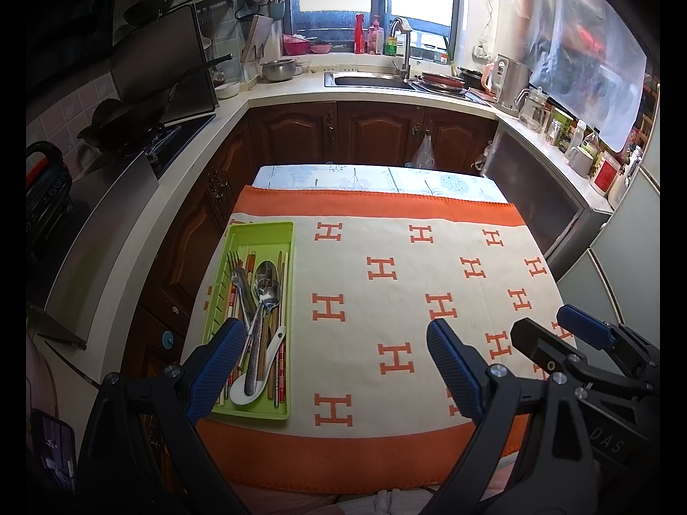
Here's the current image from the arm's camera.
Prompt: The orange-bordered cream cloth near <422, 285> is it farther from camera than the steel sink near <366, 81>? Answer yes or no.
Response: No.

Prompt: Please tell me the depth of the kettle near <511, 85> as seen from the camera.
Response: 73.3 centimetres.

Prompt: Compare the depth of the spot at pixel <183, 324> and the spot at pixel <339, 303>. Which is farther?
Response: The spot at pixel <183, 324>.

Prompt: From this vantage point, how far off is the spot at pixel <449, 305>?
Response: 35.1 centimetres.

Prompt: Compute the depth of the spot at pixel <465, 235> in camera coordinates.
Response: 44.9 centimetres.

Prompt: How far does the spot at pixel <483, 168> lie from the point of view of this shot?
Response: 98.9 centimetres.

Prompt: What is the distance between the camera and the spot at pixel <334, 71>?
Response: 112.8 centimetres.

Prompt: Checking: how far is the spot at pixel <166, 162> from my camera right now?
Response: 46.6 centimetres.

